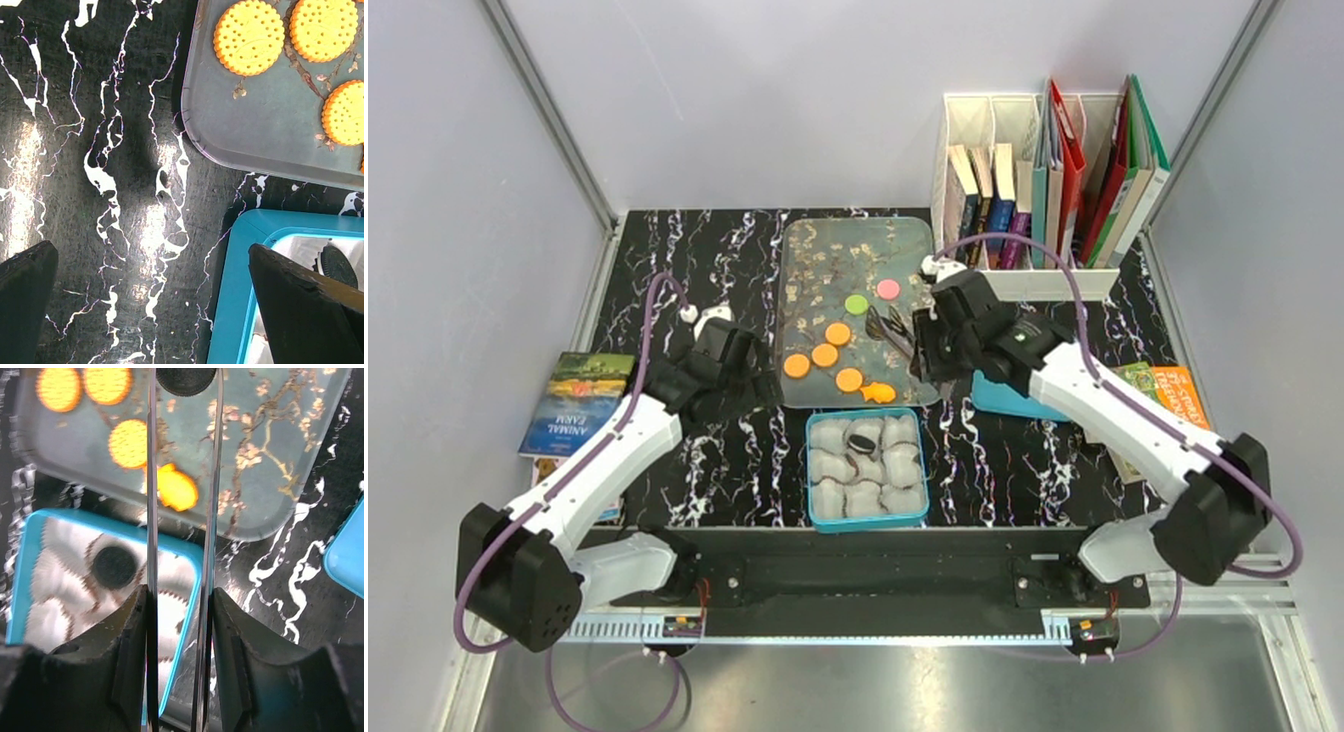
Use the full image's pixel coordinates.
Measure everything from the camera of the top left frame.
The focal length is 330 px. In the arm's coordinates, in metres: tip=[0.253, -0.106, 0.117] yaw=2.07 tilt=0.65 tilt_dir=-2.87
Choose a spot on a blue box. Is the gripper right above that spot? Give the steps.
Blue box: pixel (234, 297)
Where the gripper would land: (132, 199)
Offset right in the image ≈ 0.076 m
Offset up in the image ≈ -0.072 m
Image right, in the arm's axes = (cos(yaw), sin(yaw)) = (cos(2.07), sin(2.07)) = (-0.479, 0.878)
Image up, in the arm's axes = (-sin(yaw), cos(yaw)) = (-0.878, -0.479)
Move = offset right × image right + offset up × image up = 0.076 × (-0.479, 0.878) + (-0.072) × (-0.878, -0.479) = (0.027, 0.101) m
Target = tip + move = (0.253, -0.106) + (0.027, 0.101) = (0.280, -0.005) m
Length of the move = √(0.027² + 0.101²) = 0.105 m
Lined up (within 0.02 m)? 0.105 ≥ 0.02, so no
